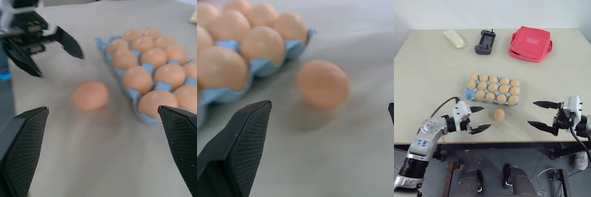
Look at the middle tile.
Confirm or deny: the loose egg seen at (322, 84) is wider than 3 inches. no
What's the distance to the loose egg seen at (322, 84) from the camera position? 5.4 inches
